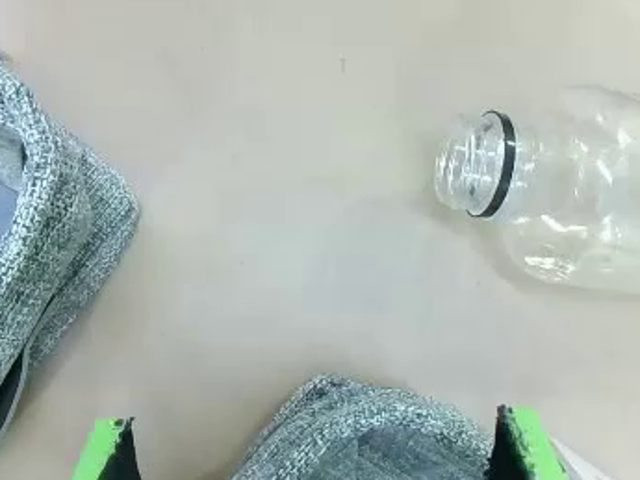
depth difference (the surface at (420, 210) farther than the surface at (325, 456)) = 0.106 m
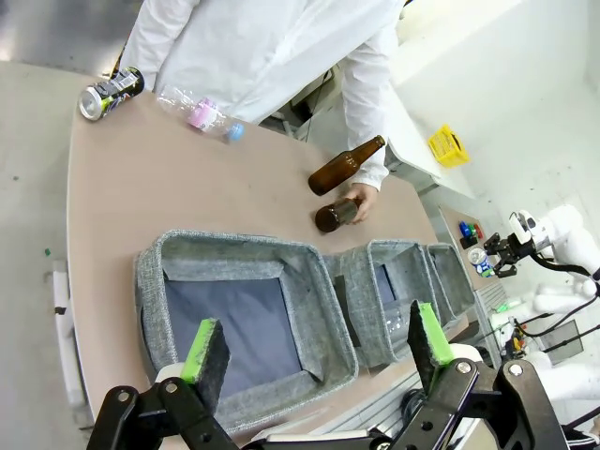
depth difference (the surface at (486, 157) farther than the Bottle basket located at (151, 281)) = 2.740 m
